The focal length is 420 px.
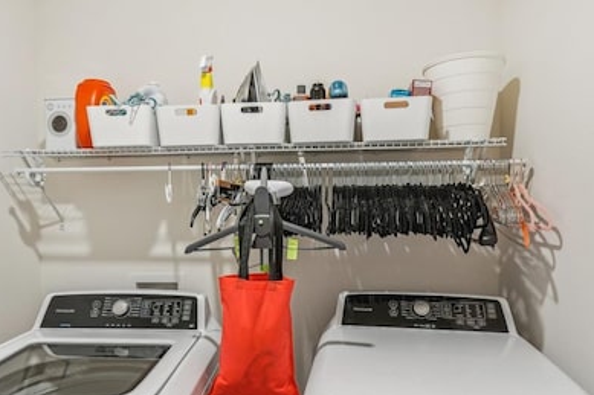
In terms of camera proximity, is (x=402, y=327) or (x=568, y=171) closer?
(x=568, y=171)

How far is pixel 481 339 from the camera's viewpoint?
54.8 inches

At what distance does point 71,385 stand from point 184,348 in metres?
0.36

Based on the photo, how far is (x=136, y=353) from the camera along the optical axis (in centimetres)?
142

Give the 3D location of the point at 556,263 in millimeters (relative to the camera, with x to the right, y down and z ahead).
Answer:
(819, 212, 1349)

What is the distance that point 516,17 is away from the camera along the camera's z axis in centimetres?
165

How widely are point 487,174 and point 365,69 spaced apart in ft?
2.18

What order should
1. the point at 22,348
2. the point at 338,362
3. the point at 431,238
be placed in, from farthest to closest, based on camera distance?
1. the point at 431,238
2. the point at 22,348
3. the point at 338,362

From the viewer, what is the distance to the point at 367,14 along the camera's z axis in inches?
71.5

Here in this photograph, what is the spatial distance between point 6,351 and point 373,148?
151 cm

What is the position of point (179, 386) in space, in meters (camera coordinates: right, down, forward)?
(-0.32, 0.52, 1.11)

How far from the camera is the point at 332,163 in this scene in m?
1.62

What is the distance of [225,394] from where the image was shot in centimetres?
118

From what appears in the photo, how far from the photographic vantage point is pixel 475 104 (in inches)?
57.6

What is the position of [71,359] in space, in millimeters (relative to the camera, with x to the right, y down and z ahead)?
(-789, 567, 1389)

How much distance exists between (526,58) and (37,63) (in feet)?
6.79

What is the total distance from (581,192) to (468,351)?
0.56m

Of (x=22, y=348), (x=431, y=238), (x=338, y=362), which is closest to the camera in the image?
(x=338, y=362)

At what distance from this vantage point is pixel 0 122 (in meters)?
1.67

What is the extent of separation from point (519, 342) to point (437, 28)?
1.25 meters

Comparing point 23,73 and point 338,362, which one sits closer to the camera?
point 338,362

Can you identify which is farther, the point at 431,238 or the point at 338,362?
the point at 431,238

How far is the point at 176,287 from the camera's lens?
1.82 metres
